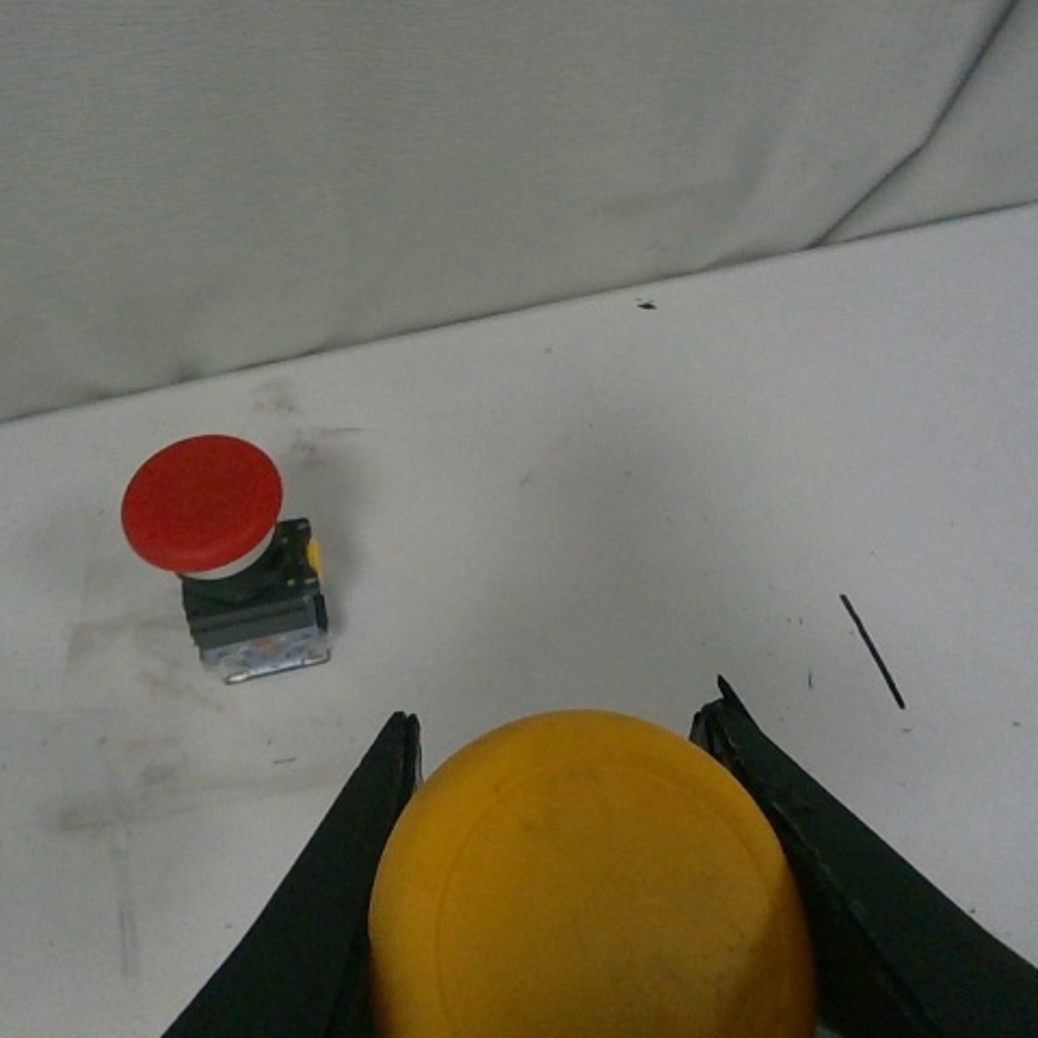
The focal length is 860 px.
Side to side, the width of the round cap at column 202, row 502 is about 3.7 cm.
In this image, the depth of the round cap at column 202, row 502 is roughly 20.2 cm.
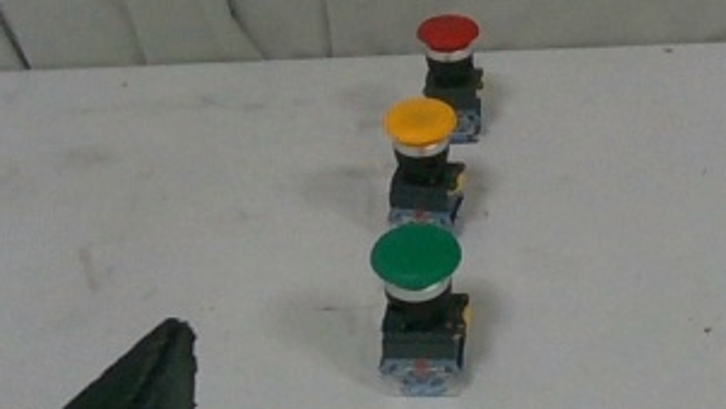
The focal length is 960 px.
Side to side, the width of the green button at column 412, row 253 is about 3.7 cm.
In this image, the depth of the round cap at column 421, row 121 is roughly 49.8 cm.
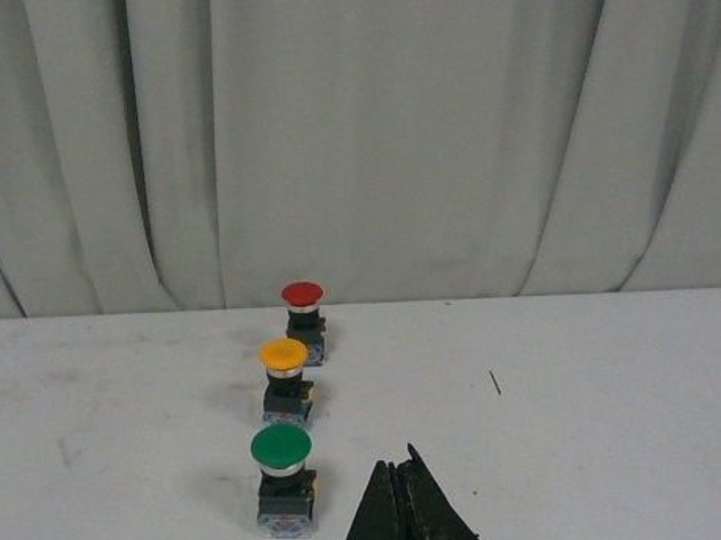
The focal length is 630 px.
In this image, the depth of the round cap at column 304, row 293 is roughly 57.4 cm.
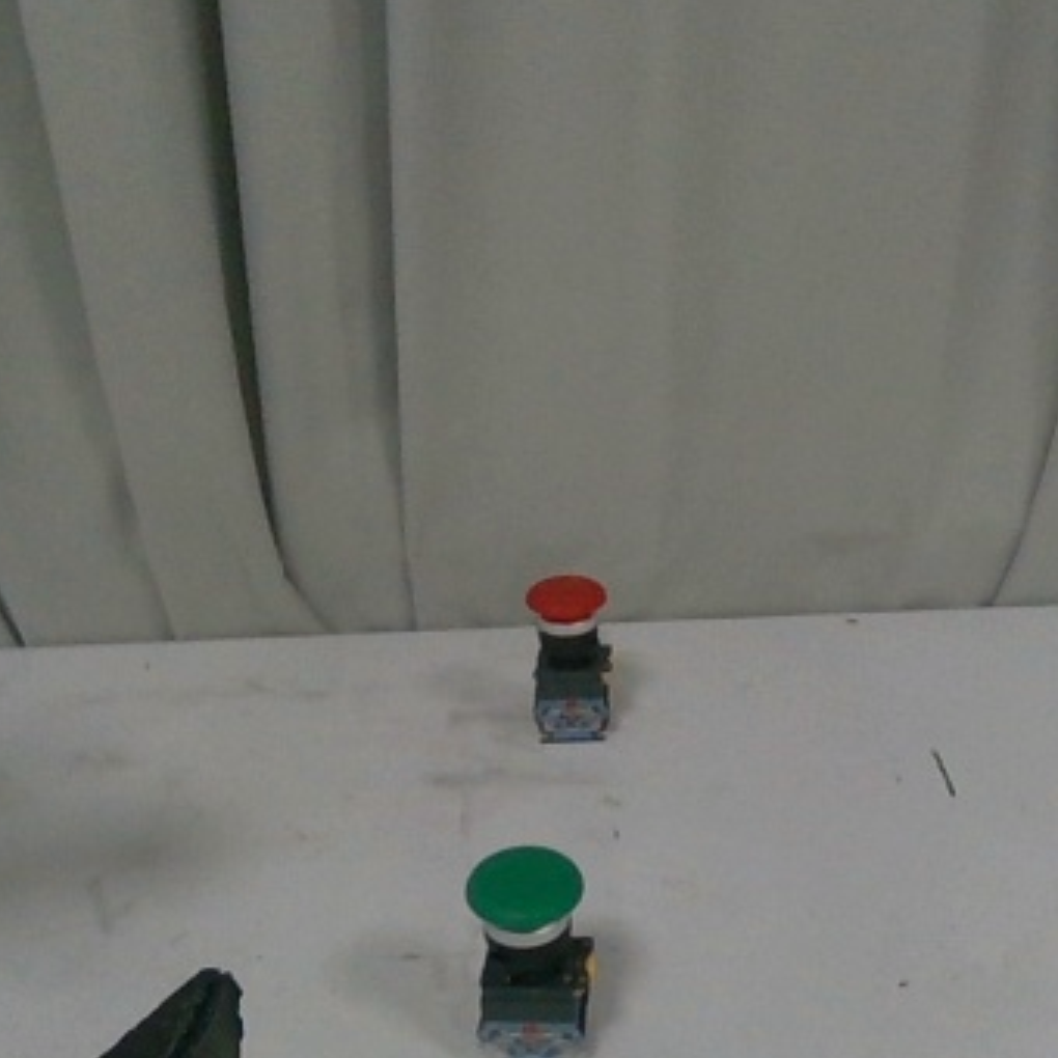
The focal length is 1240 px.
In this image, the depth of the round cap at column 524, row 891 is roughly 40.1 cm.
